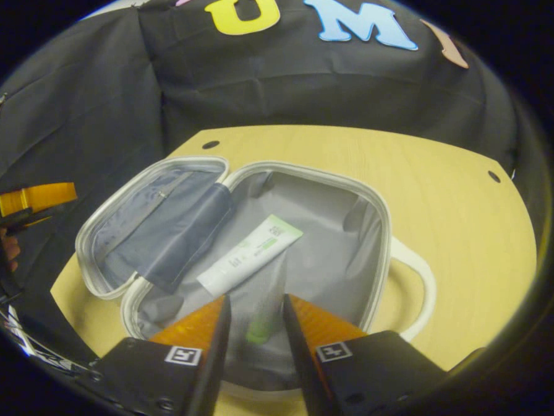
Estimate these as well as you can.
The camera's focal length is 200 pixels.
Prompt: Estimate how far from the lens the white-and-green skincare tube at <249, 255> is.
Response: 24.1 cm

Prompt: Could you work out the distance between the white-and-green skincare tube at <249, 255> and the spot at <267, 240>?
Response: 3.5 cm

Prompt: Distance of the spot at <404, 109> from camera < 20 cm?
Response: No

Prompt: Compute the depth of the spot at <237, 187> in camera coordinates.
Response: 27.9 cm

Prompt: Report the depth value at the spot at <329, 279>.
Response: 22.0 cm

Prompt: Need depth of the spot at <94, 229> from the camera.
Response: 25.3 cm

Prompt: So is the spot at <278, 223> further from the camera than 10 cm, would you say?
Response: Yes

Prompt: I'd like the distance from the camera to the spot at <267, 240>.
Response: 26.1 cm

